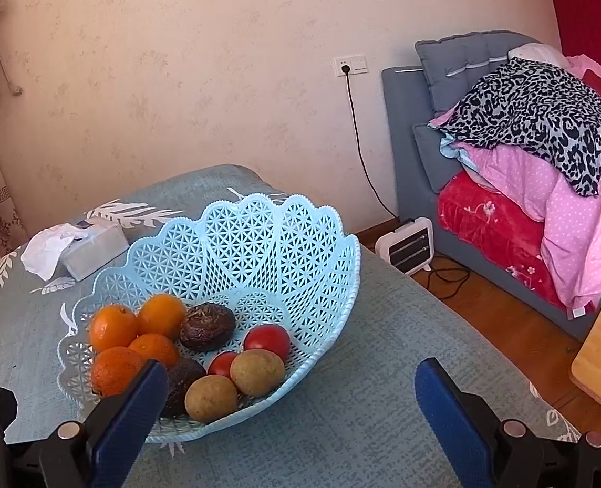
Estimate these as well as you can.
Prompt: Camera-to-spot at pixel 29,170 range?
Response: Somewhere near 35.7 in.

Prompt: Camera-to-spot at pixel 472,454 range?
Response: Somewhere near 2.4 in.

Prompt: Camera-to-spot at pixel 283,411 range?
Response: Somewhere near 6.3 in.

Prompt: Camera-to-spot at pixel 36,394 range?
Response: Somewhere near 7.5 in.

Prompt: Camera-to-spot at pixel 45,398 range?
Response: Somewhere near 7.3 in.

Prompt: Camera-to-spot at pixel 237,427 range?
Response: Somewhere near 6.2 in.

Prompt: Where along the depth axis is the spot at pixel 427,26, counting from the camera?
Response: 53.9 in, roughly.

